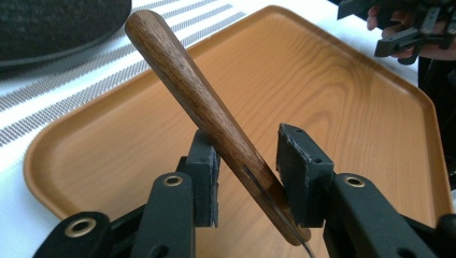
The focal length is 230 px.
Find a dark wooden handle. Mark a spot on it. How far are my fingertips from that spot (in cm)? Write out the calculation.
Where the fingertips would meet: pixel (247, 144), depth ≈ 11.4 cm
Dark wooden handle: pixel (199, 97), depth ≈ 8.0 cm
Forward = object depth − fingertip depth = 8.0 − 11.4 = -3.4 cm
Right of the fingertips ≈ -1.9 cm
Down from the fingertips ≈ -1.8 cm
Total distance = √(forward² + right² + down²) = √((-3.4)² + (-1.9)² + (-1.8)²) = 4.3 cm
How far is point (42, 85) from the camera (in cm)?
16.1
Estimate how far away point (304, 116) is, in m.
0.226
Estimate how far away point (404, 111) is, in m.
0.298
